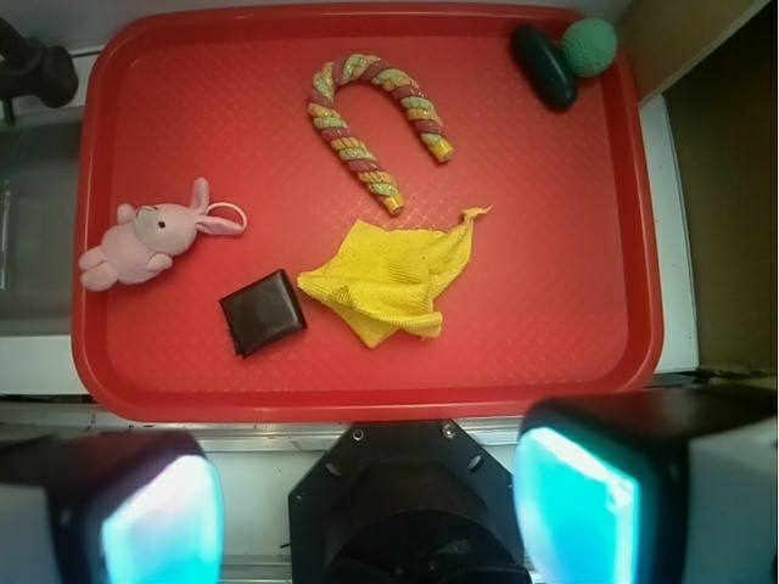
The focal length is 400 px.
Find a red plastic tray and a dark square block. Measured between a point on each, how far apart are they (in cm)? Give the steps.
Red plastic tray: at (633, 245), depth ≈ 27.9 cm
Dark square block: at (262, 314), depth ≈ 25.5 cm
Offset across the image ≈ 26.2 cm
Depth offset = 27.9 − 25.5 = 2.4 cm
Distance = √(offset across the image² + depth offset²) = √(26.2² + 2.4²) = 26.3 cm
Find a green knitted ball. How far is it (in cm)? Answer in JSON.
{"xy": [588, 45], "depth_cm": 27.2}
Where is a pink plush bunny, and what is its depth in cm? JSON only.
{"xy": [152, 235], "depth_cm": 24.7}
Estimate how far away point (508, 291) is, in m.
0.280
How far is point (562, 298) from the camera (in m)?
0.280
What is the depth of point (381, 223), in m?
0.281
